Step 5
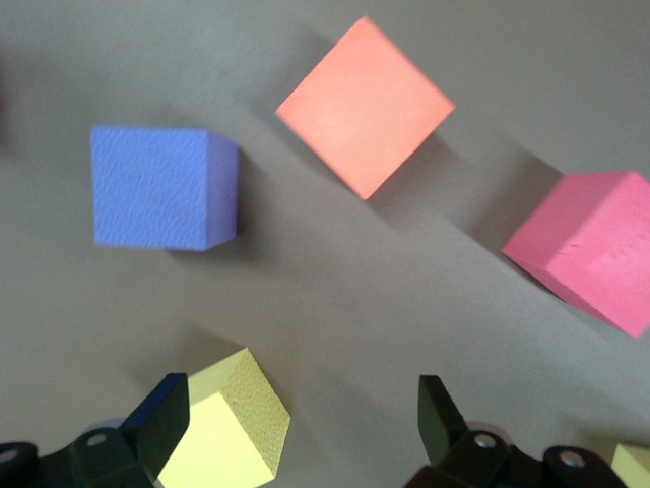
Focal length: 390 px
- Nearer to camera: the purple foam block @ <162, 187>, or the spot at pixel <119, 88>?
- The purple foam block @ <162, 187>.
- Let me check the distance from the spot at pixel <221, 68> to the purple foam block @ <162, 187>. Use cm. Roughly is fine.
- 10 cm.
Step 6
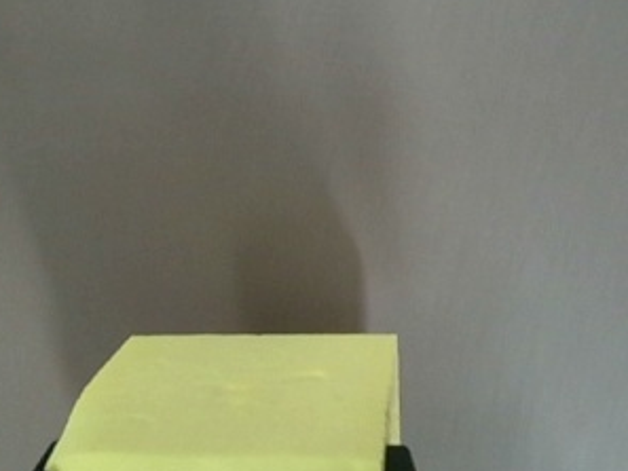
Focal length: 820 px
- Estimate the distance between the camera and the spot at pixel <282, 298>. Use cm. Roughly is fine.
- 21 cm.
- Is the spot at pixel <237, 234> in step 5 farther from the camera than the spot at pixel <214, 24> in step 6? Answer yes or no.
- Yes.
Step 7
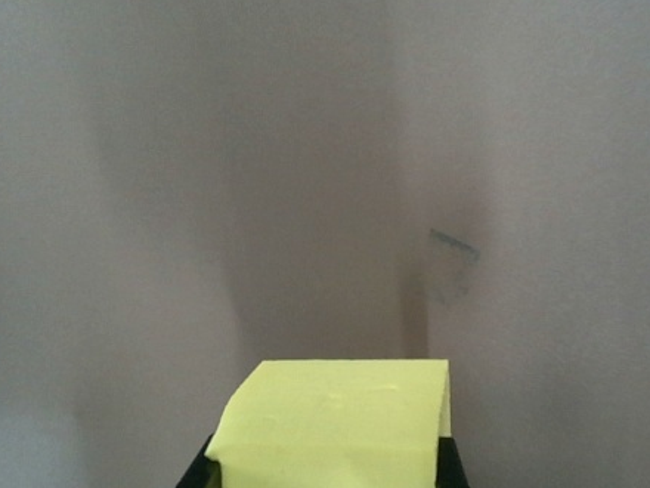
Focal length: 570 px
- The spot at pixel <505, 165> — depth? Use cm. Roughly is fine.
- 20 cm.
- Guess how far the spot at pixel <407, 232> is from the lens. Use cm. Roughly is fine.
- 21 cm.
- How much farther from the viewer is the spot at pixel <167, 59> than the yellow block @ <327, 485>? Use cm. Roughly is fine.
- 9 cm.
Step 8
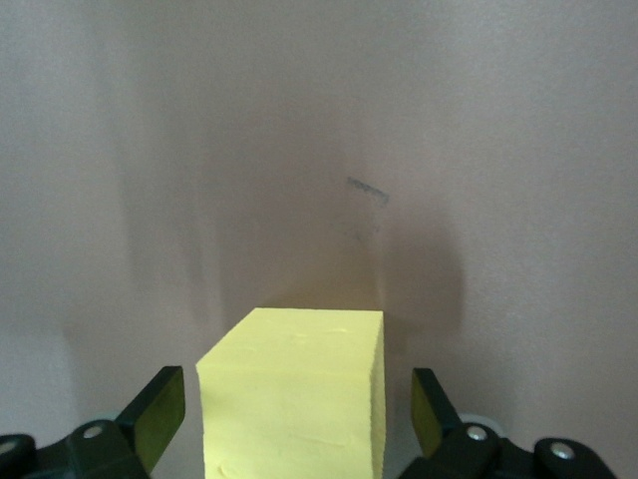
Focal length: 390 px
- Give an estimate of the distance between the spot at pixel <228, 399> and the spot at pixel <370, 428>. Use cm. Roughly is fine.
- 5 cm.
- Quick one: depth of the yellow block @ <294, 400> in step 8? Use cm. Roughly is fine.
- 12 cm.
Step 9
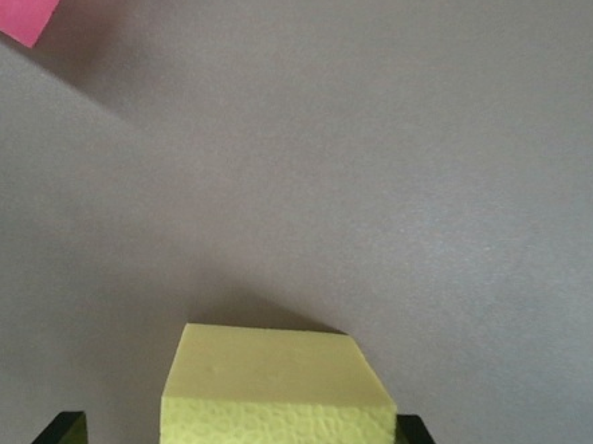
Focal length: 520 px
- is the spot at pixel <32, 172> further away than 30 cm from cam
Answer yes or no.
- No.
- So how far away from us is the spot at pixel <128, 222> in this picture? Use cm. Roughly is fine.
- 18 cm.
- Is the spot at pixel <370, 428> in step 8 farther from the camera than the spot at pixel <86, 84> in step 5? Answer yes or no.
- No.
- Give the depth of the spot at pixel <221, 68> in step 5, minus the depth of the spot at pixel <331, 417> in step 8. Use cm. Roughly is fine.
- 13 cm.
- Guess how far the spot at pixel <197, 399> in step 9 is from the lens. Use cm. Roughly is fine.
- 12 cm.
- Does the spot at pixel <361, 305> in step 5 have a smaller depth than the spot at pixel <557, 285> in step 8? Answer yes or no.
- No.
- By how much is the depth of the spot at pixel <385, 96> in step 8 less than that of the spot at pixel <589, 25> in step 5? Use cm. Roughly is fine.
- 7 cm.
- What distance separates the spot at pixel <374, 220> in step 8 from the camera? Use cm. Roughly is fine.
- 17 cm.
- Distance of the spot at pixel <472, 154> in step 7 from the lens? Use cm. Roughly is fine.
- 20 cm.
